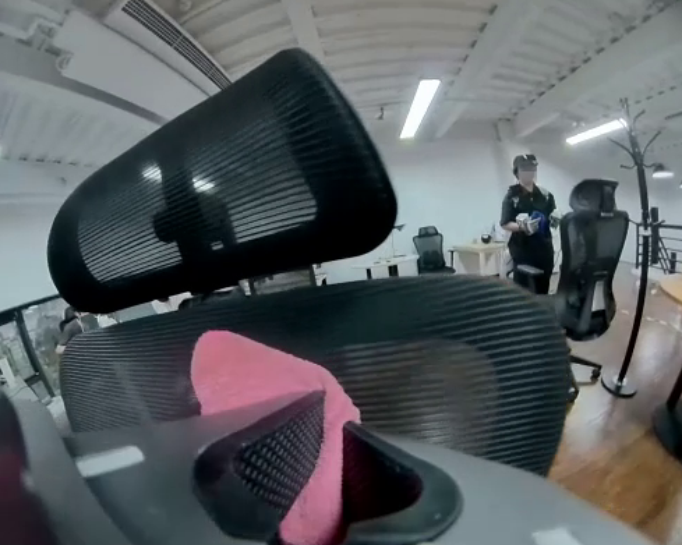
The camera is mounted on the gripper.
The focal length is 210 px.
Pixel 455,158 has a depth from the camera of 315.3cm.
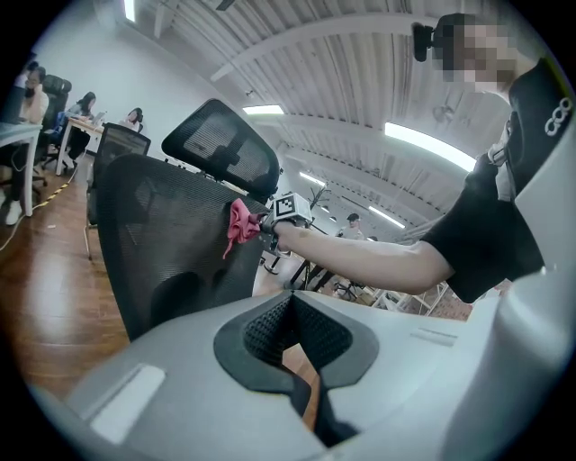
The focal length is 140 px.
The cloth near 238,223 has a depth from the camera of 37.8cm.
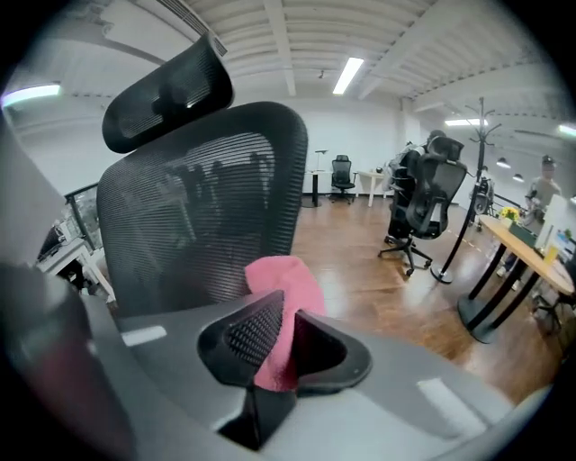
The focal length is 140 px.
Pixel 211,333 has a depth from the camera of 4.6cm.
